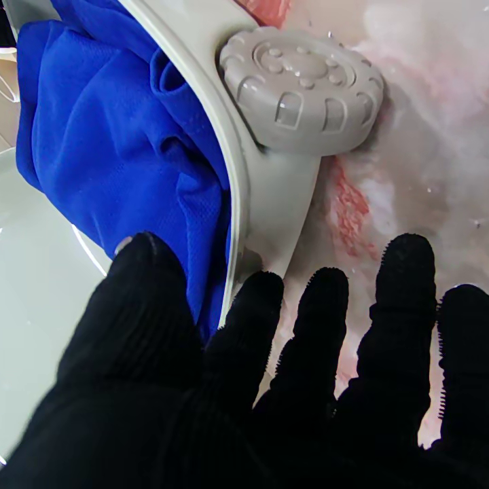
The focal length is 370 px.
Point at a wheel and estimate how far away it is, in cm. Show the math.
Location: (302, 87)
Edge pixels: (224, 83), (381, 102)
Apparent size = √((381 - 224)² + (102 - 83)²) = 158 px
Actual size ≈ 5.4 cm
Distance = focal length × actual size / apparent size = 370 × 5.4 / 158 = 12.6 cm
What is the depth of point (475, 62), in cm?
11.2
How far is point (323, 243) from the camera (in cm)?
21.1
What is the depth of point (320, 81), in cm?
12.2
